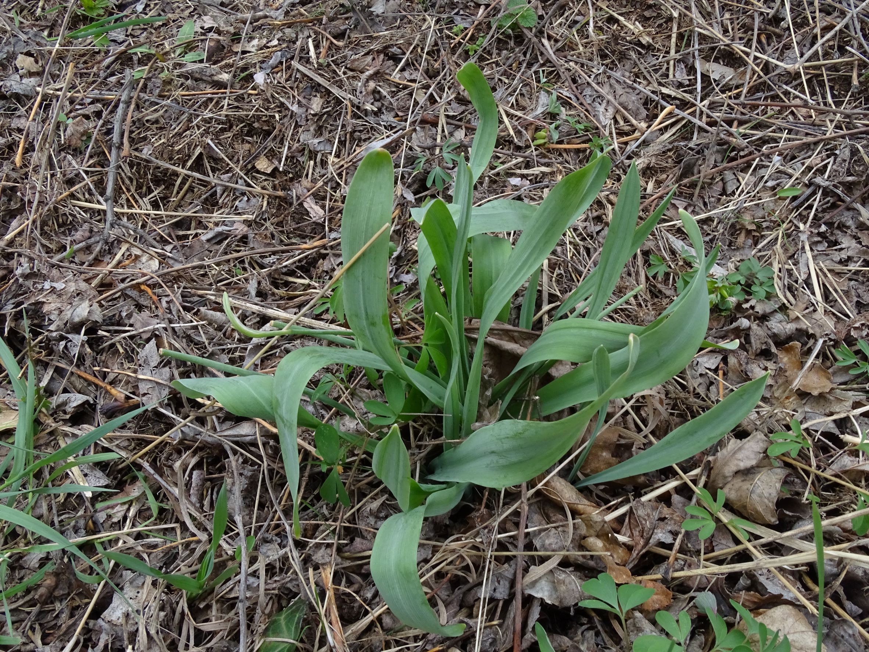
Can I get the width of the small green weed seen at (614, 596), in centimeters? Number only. 3.3
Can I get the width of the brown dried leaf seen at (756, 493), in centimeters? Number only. 3.5
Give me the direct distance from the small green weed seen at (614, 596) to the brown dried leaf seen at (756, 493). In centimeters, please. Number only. 13.1
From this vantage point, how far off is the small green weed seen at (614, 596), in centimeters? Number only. 30.0
